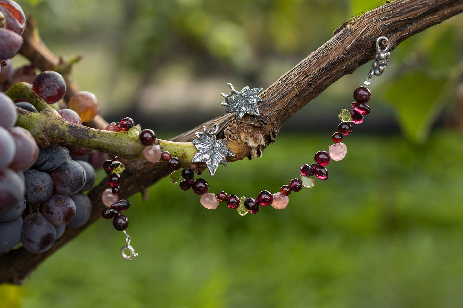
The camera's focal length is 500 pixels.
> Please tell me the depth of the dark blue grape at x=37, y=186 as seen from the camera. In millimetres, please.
200 mm
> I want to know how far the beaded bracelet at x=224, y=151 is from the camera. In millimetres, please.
211 mm
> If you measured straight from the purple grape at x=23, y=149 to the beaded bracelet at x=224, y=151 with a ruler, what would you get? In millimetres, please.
79 mm
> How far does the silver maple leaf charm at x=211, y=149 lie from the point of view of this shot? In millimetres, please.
208 mm
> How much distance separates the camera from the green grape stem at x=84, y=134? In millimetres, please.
193 mm
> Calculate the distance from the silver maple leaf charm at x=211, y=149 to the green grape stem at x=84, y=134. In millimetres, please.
51 mm
